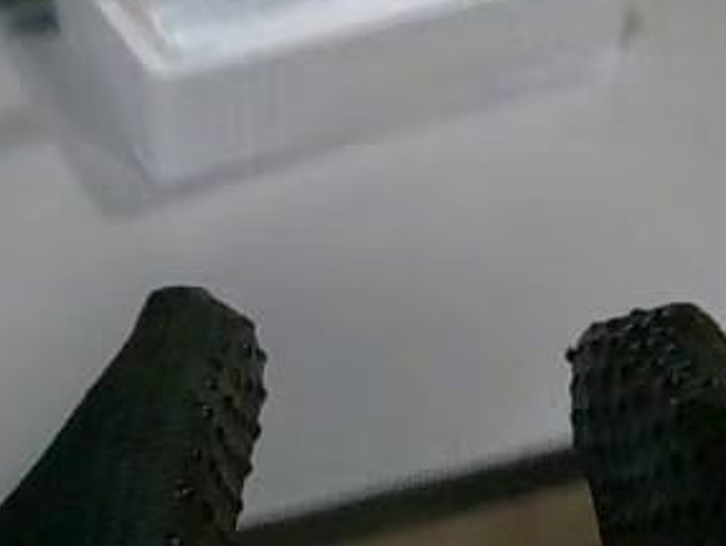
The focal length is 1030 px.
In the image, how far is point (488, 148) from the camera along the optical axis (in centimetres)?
26.3

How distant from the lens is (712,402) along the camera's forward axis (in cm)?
7.6

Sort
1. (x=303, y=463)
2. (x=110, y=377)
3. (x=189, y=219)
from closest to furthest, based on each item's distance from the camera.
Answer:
1. (x=110, y=377)
2. (x=303, y=463)
3. (x=189, y=219)

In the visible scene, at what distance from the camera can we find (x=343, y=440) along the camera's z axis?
19.7 cm

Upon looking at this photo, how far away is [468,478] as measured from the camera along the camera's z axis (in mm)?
196

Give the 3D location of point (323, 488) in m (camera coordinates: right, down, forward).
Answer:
(-0.007, 0.040, 0.190)

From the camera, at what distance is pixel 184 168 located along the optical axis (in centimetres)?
25.0

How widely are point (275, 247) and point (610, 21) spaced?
12.5cm

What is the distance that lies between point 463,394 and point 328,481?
34 millimetres

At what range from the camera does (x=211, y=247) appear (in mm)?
235

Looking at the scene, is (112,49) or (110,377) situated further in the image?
(112,49)

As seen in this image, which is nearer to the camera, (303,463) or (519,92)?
(303,463)

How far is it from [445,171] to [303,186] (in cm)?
3.6

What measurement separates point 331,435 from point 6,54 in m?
0.162

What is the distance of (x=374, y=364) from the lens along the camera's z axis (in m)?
0.211

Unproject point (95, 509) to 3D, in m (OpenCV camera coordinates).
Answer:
(-0.017, 0.015, 0.065)

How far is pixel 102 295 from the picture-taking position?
0.732 ft

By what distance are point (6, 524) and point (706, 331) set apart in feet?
0.186

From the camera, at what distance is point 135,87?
24.6 centimetres

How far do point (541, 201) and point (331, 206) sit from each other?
5.1 cm

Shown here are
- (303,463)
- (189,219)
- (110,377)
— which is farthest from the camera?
(189,219)

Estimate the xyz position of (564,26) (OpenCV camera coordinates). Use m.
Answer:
(0.055, -0.068, 0.283)
